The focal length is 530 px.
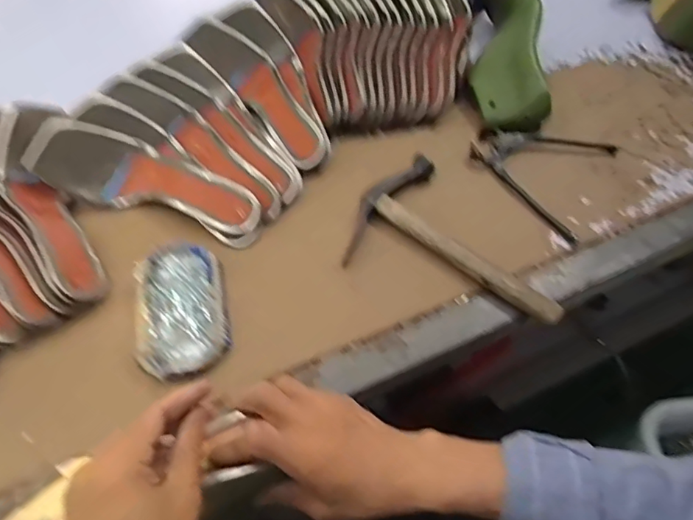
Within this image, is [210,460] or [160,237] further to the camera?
[160,237]

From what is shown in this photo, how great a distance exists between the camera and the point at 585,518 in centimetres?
33.9

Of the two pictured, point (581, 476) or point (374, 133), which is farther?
point (374, 133)

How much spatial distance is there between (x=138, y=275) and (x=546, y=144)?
461 millimetres

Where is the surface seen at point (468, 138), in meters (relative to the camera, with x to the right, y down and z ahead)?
(0.143, -0.143, 0.621)

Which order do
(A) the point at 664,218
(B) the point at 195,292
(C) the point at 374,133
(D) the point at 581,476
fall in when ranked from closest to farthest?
(D) the point at 581,476 → (B) the point at 195,292 → (A) the point at 664,218 → (C) the point at 374,133

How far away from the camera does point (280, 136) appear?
0.607 meters

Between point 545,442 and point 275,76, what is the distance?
0.487 m

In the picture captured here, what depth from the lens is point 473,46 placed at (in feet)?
2.324

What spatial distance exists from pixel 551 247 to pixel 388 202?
17.5 centimetres

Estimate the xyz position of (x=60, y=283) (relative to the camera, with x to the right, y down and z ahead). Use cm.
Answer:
(-26.1, 2.2, 48.1)

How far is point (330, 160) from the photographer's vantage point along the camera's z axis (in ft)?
2.043

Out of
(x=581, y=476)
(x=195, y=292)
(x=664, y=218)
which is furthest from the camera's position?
(x=664, y=218)

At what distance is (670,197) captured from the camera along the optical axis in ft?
1.870

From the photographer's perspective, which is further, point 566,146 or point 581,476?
point 566,146

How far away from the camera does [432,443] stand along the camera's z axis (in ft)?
1.234

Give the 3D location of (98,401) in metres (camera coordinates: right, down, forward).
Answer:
(-0.213, 0.121, 0.451)

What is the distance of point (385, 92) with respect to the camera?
2.075ft

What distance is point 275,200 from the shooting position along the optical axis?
56.4 cm

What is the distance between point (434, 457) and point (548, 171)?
1.173ft

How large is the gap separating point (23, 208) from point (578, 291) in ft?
1.809

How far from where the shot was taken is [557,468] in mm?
355

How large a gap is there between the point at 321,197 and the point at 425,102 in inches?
6.96
